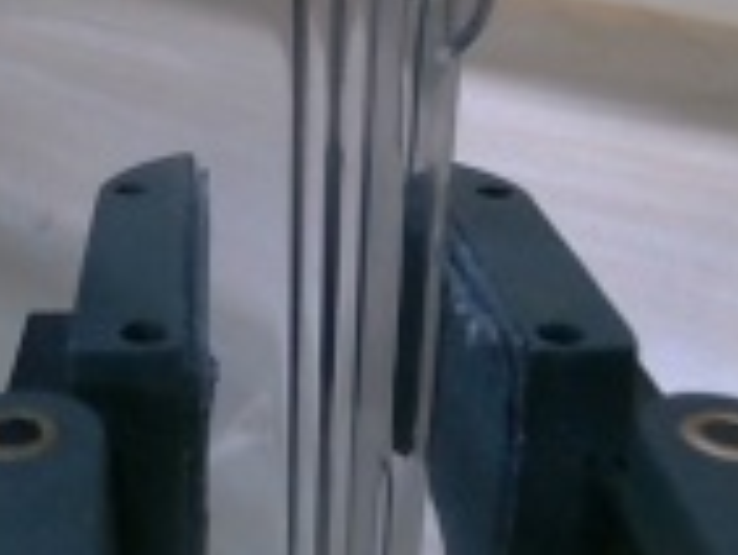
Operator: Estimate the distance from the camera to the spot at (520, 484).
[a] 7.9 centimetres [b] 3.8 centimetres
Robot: a
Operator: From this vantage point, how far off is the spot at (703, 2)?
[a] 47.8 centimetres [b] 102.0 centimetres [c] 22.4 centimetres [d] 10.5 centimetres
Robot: c
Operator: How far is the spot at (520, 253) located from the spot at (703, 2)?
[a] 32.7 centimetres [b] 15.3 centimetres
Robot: b
